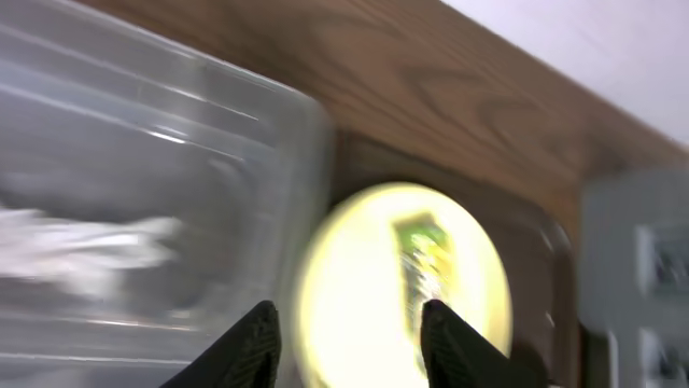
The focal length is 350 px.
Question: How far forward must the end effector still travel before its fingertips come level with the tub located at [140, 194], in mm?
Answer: 118 millimeters forward.

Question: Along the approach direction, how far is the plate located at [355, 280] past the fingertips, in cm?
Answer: 13.4 centimeters in the pointing direction.

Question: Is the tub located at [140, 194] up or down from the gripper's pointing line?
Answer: In the end effector's frame, the vertical direction toward the tub located at [140, 194] is down.

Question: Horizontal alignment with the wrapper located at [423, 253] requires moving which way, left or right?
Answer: Right.

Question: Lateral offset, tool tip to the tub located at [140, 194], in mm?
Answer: Best guess: 125 millimeters to the left.

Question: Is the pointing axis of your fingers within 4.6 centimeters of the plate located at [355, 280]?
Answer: no

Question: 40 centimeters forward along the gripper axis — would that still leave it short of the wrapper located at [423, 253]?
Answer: no

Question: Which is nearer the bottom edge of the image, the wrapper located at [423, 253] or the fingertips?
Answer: The fingertips are nearer the bottom of the image than the wrapper located at [423, 253].

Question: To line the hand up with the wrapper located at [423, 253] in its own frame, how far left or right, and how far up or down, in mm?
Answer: It's 62 millimeters to the right and 96 millimeters down in the gripper's frame.

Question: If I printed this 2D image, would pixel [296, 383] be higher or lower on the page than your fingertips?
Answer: In the 2D image, pixel [296, 383] appears lower than the fingertips.

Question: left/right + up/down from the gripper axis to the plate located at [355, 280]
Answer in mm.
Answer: Aligning the claw with the plate located at [355, 280] in the end effector's frame takes 7 millimeters to the right and 99 millimeters down.

